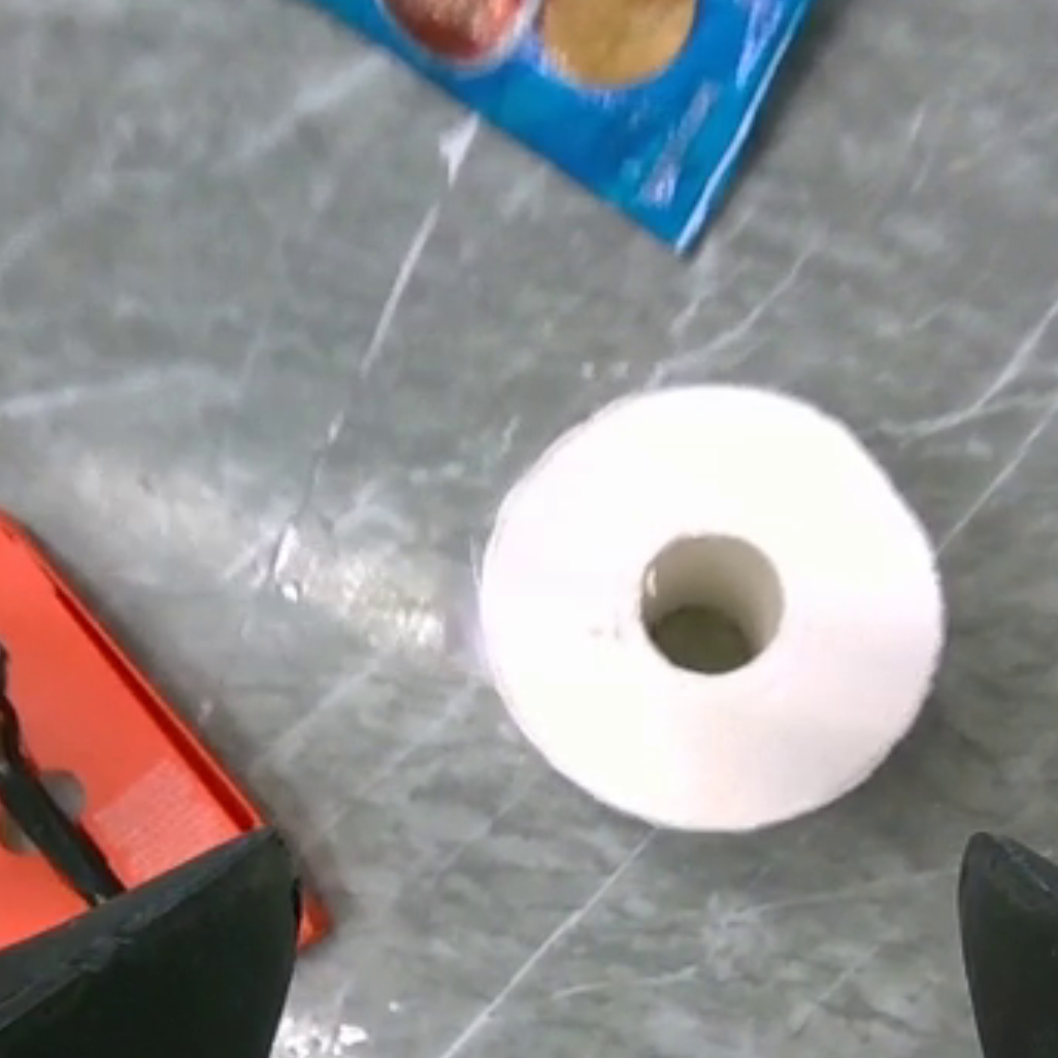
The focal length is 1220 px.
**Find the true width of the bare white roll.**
approximately 10.7 centimetres

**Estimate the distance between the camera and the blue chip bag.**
approximately 39.0 centimetres

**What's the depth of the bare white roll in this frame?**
approximately 29.6 centimetres

